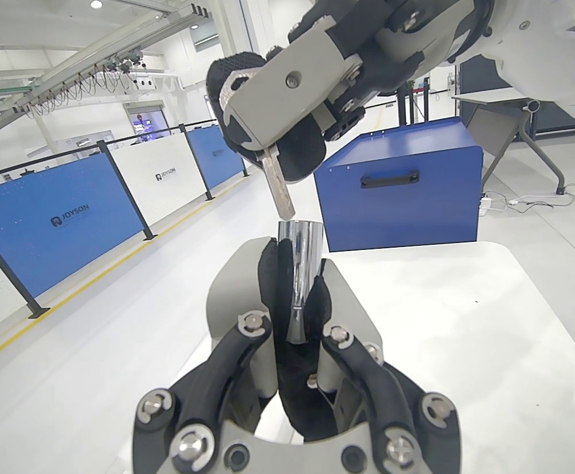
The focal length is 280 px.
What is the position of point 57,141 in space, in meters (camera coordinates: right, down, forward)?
(-4.037, -1.682, 4.901)

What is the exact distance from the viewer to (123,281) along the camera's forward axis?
99.51 inches

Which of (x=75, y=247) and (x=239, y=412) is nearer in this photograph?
(x=239, y=412)

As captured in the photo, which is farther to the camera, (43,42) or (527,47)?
(43,42)

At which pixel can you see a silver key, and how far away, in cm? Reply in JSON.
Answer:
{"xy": [278, 187], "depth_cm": 12.1}

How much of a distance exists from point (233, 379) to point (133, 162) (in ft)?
13.178

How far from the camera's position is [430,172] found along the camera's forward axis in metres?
0.657

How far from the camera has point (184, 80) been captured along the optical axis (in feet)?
20.509

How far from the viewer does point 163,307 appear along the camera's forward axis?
1938 mm

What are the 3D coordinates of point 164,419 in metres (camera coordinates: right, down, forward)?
(-0.031, 0.045, 0.064)

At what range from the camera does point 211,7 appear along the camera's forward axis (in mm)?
4938

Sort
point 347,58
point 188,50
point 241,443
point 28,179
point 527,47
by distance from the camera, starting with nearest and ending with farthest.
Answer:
point 241,443 → point 347,58 → point 527,47 → point 28,179 → point 188,50

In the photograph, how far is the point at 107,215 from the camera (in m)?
3.092

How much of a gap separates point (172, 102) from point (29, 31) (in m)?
2.564

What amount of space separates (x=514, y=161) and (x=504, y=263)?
3.230m

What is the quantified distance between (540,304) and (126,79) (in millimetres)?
7205

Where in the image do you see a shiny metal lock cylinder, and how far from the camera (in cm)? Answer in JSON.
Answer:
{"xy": [299, 255], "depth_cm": 11.3}

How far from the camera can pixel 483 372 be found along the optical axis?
1.112ft

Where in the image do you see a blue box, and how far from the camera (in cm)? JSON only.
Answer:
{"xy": [398, 187], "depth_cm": 69.9}

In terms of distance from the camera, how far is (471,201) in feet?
2.122
